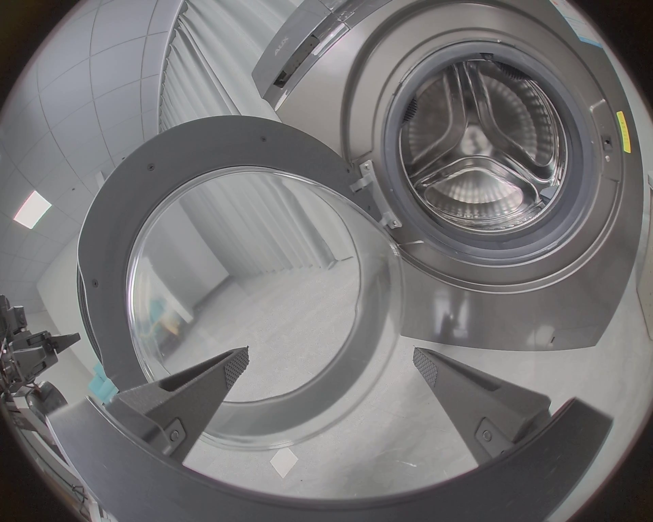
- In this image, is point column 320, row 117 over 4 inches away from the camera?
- yes
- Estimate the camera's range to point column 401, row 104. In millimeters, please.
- 185 millimeters
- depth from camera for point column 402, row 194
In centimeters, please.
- 27.5 centimeters
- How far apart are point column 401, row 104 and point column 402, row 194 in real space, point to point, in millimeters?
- 141 millimeters
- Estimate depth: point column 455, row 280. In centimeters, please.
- 30.1 centimeters
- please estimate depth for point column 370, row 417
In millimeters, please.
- 366 millimeters
